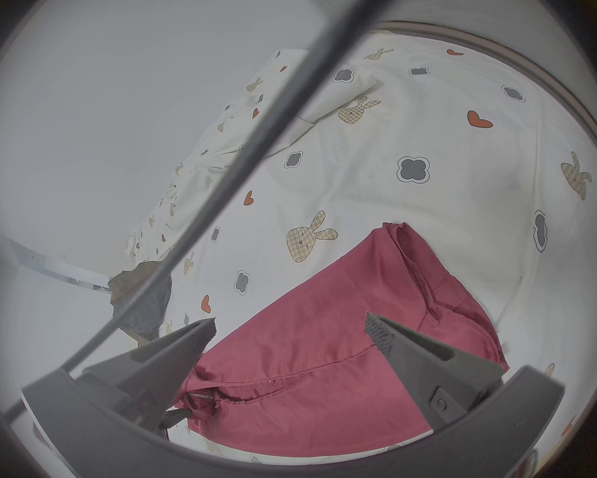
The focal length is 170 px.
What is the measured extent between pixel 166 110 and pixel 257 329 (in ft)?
3.369

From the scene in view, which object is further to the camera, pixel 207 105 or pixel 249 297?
pixel 207 105

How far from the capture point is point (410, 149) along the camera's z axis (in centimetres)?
19.8

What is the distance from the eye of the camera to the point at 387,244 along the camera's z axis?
16.4 cm

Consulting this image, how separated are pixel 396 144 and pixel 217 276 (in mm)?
435

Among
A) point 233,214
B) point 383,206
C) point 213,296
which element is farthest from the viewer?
point 233,214

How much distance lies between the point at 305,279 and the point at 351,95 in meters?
0.352

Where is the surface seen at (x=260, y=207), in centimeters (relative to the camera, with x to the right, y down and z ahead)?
(-8.0, -6.5, 34.8)

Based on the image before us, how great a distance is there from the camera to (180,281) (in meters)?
0.499

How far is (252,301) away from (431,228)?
11.30 inches

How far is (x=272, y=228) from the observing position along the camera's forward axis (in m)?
0.307

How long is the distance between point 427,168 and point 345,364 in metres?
0.254

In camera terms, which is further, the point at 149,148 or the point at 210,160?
the point at 149,148

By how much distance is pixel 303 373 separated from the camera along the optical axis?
0.586 feet

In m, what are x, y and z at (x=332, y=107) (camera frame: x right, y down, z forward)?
(0.072, -0.264, 0.288)

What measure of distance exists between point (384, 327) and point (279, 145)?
0.375m

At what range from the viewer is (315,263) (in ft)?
0.771

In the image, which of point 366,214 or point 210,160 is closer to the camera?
point 366,214

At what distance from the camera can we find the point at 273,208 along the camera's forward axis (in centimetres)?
32.3

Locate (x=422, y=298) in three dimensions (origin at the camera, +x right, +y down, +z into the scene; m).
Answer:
(0.117, 0.056, 0.135)

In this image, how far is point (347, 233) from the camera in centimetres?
22.1

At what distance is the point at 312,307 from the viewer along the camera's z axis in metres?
0.198

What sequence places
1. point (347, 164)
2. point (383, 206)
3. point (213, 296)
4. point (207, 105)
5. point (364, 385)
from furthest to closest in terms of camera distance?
point (207, 105) → point (213, 296) → point (347, 164) → point (383, 206) → point (364, 385)
